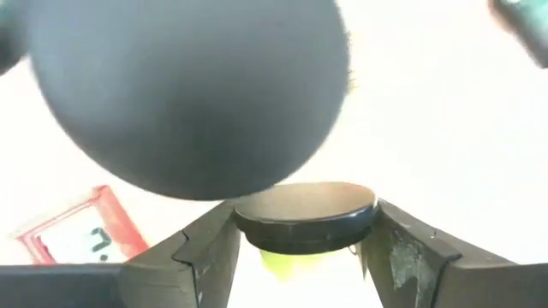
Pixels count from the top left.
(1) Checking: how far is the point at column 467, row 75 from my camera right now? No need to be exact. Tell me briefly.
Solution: Approximately 0.18 m.
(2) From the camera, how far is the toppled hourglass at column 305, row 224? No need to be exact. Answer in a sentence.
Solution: It's 0.08 m away.
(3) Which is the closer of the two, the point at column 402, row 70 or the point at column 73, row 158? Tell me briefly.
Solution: Going with the point at column 73, row 158.
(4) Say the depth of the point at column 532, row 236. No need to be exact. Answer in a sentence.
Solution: I'd say 0.19 m.
